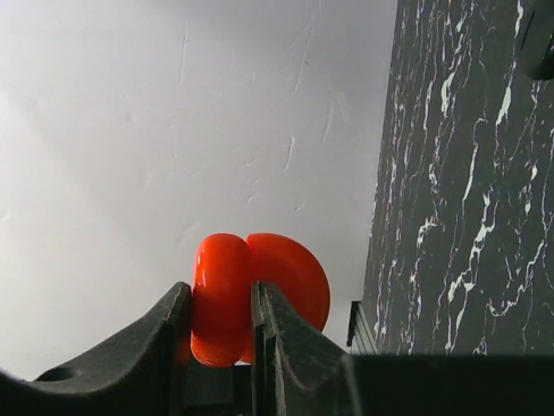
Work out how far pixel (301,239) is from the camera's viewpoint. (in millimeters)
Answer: 794 mm.
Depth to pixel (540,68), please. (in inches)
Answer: 10.5 in.
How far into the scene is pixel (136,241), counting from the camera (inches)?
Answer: 31.4 in.
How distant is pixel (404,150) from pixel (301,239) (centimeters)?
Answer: 27.0 cm.
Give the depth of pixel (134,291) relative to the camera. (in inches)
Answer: 32.3 in.
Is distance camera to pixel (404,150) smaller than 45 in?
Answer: Yes.
